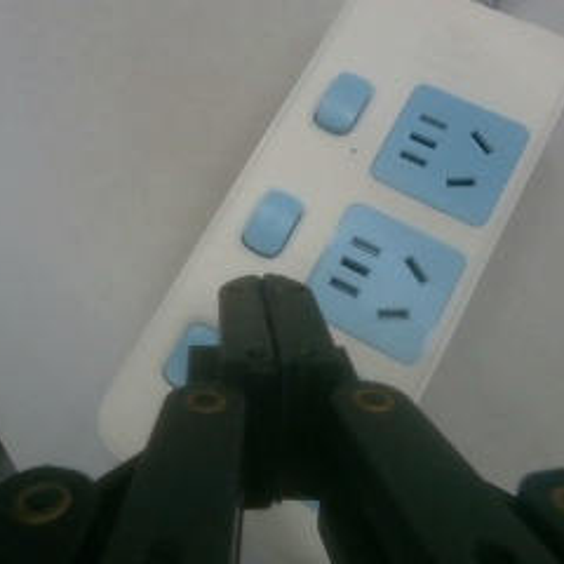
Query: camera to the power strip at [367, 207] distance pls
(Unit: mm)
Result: The depth is 139 mm.
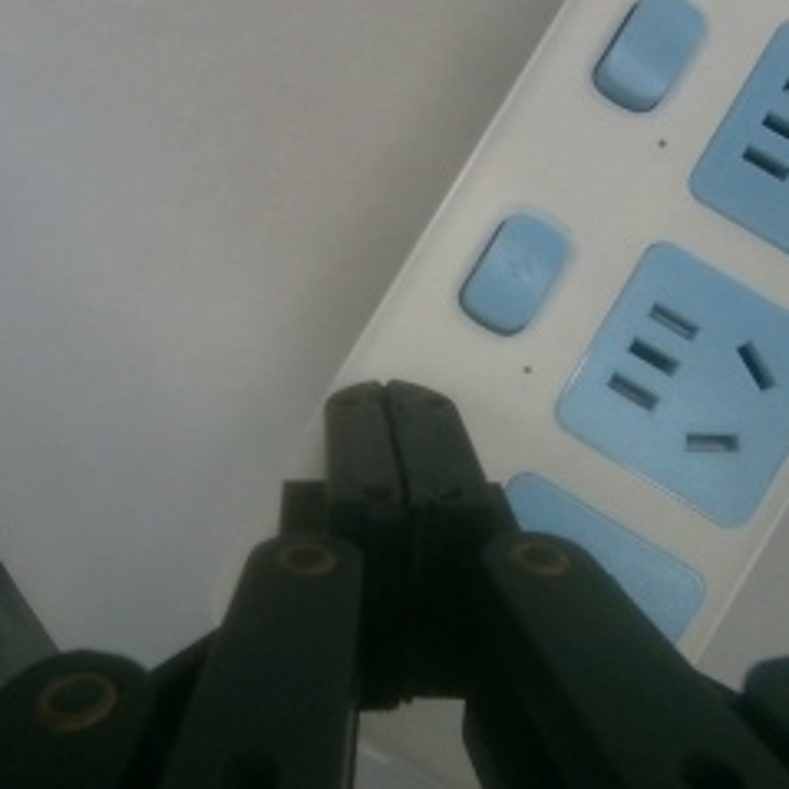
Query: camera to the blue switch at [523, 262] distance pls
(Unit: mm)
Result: The depth is 110 mm.
